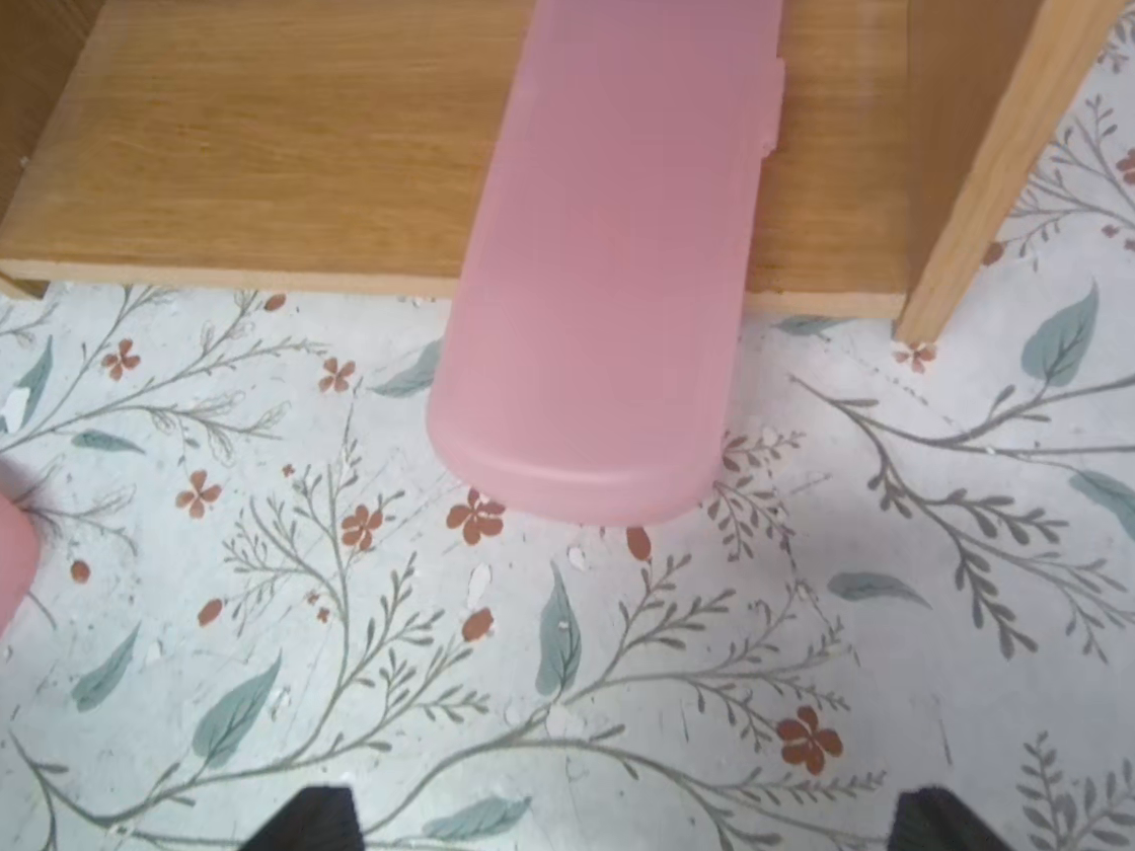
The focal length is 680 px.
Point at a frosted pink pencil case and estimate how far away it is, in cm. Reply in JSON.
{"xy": [580, 398], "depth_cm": 16.5}
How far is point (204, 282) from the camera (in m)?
0.230
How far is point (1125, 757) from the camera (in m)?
0.160
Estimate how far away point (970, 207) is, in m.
0.143
